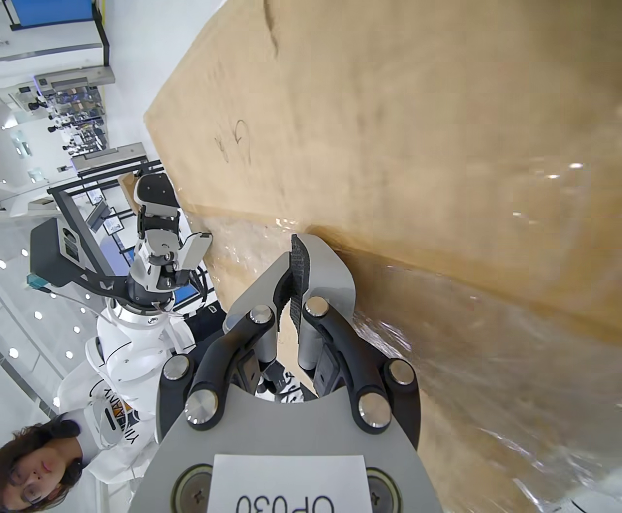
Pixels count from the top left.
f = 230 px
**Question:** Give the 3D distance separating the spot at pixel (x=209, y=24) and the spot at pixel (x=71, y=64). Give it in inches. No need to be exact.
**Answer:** 199 inches

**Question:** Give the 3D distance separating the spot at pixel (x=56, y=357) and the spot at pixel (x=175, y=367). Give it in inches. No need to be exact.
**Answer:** 243 inches

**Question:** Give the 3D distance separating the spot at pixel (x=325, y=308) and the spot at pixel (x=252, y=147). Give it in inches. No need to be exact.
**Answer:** 3 inches

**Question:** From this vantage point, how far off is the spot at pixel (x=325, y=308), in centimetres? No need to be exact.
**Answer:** 8 centimetres

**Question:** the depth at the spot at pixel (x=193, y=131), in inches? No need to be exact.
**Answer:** 6 inches

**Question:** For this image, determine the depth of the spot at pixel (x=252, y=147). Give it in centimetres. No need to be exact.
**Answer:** 11 centimetres

